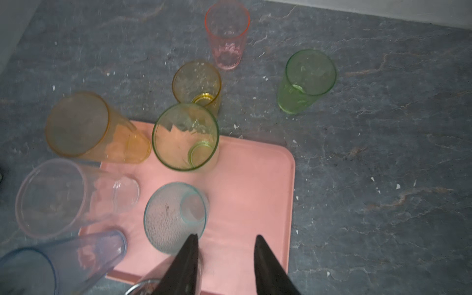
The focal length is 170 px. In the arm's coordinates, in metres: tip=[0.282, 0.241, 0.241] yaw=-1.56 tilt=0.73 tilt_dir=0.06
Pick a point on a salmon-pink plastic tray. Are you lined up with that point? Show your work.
Salmon-pink plastic tray: at (246, 186)
Going straight down, the gripper lands at: (228, 208)
Error right in the image ≈ 0.035 m
Error up in the image ≈ 0.038 m
Image right, in the arm's axes = (cos(yaw), sin(yaw)) = (cos(-1.56), sin(-1.56)) = (0.011, -1.000)
Image up, in the arm's axes = (-sin(yaw), cos(yaw)) = (1.000, 0.011)
Move = error right × image right + error up × image up = 0.035 × (0.011, -1.000) + 0.038 × (1.000, 0.011) = (0.038, -0.035) m
Goal = tip + move = (0.282, 0.241) + (0.038, -0.035) = (0.320, 0.206) m
Length of the move = √(0.038² + (-0.035)²) = 0.052 m
Lined up (within 0.02 m)? 0.052 ≥ 0.02, so no
